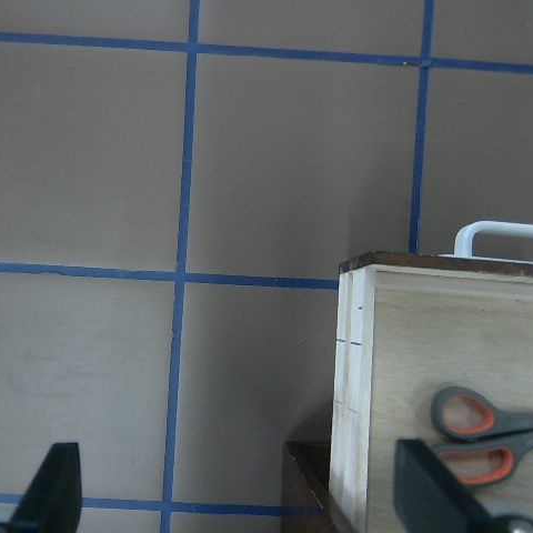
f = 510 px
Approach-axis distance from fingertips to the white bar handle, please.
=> 24.0 centimetres
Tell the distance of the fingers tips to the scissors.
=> 34.2 centimetres
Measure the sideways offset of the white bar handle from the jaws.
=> right: 21.1 centimetres
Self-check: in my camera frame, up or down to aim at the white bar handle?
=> up
